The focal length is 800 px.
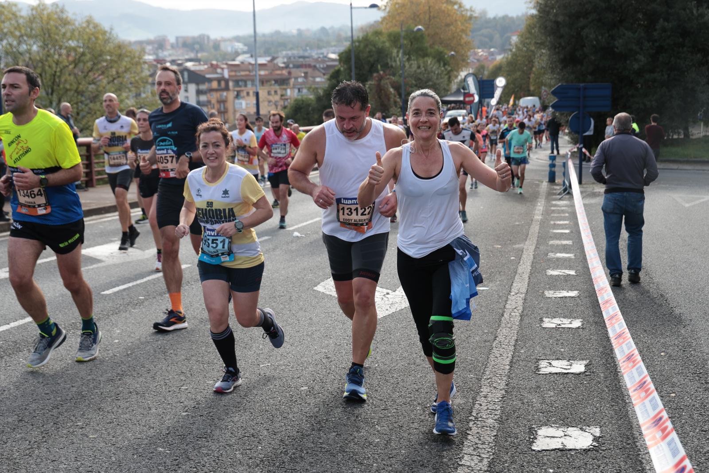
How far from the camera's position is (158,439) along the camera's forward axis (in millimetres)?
4262

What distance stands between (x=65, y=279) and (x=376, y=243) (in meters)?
2.35

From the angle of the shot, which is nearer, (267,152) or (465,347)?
(465,347)

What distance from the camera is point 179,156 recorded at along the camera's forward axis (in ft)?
22.2

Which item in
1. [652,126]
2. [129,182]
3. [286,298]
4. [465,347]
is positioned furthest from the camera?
[652,126]

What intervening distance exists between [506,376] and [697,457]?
151cm

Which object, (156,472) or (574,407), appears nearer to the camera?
(156,472)

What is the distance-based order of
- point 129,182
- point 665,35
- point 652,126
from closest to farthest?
point 129,182 < point 652,126 < point 665,35

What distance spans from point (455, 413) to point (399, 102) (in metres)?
63.3

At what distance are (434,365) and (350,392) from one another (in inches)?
26.8

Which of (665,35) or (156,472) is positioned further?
(665,35)

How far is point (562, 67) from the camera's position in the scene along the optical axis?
108 feet

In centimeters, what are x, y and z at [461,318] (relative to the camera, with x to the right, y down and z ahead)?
(56, 43, 423)

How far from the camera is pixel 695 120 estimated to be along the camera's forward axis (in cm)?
3092

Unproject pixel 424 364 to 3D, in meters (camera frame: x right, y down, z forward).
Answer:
(0.49, 0.88, 5.55)

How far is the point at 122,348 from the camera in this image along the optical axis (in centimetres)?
611

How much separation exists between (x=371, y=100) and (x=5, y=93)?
200ft

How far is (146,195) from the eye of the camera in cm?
911

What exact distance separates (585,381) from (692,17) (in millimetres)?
27445

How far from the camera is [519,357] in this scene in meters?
5.63

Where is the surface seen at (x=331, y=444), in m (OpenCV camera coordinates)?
(-0.12, 1.07, 4.14)

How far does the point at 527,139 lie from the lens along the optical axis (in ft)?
61.6

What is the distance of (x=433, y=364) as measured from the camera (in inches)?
172
